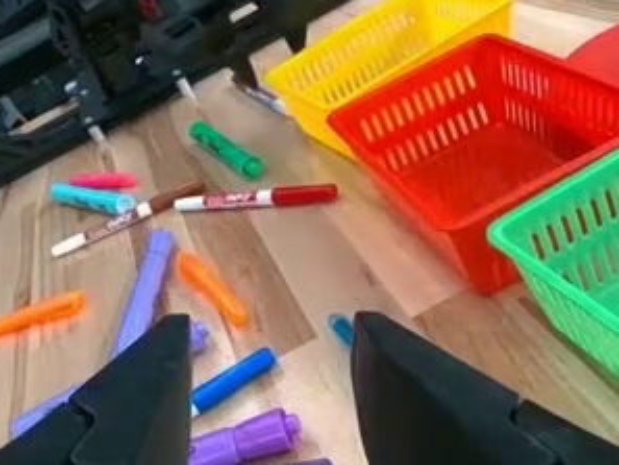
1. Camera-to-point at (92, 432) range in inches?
2.5 inches
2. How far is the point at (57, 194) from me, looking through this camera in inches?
23.5 inches
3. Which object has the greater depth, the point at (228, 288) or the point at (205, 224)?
the point at (205, 224)
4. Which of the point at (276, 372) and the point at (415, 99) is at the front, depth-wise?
the point at (276, 372)
